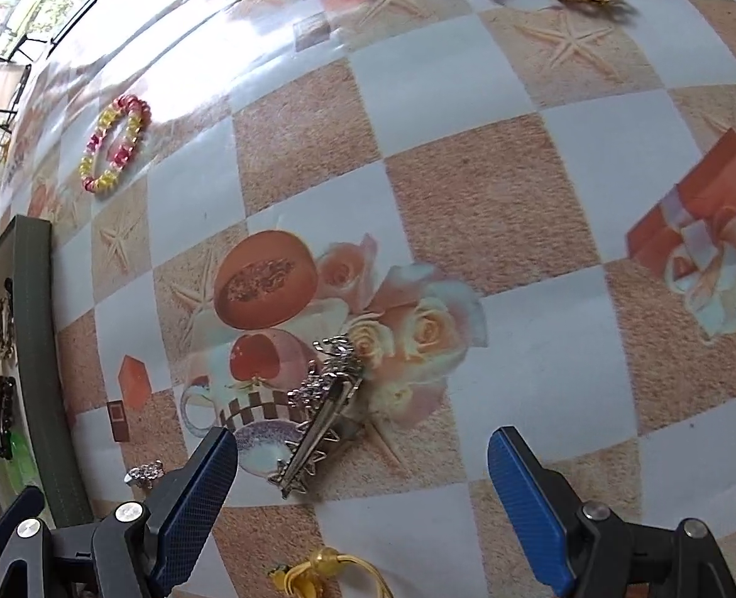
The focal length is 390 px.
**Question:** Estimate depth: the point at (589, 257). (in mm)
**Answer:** about 121 mm

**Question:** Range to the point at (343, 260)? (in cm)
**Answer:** about 15.0 cm

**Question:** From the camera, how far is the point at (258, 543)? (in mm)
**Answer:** about 153 mm

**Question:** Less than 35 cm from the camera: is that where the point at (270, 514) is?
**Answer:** yes

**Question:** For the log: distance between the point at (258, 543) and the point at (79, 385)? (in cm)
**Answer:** about 16.9 cm

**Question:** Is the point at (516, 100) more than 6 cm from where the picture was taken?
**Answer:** yes

